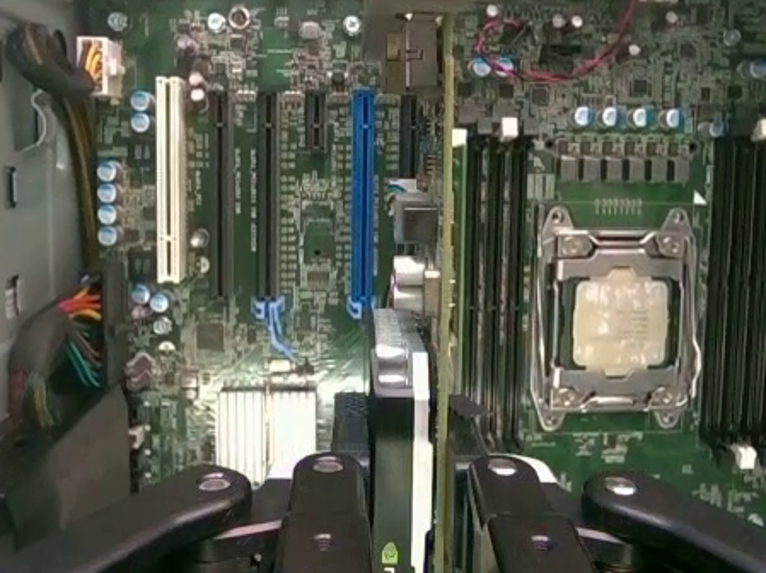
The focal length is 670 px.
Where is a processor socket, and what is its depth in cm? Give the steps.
Position in the image: (615, 307)
Opposite edges: (615, 229), (615, 410)
Size in the image = 410 − 229 = 181 px
Real size ≈ 8.3 cm
Distance from the camera = focal length × real size ÷ size in the image = 670 × 8.3 ÷ 181 = 30.7 cm
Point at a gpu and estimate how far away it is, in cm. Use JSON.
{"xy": [401, 416], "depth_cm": 12.4}
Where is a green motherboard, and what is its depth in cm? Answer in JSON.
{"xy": [306, 248], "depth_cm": 29.7}
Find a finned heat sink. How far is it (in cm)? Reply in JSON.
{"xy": [265, 427], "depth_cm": 29.8}
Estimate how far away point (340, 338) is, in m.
0.300
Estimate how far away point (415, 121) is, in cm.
29.4
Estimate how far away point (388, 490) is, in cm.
12.3
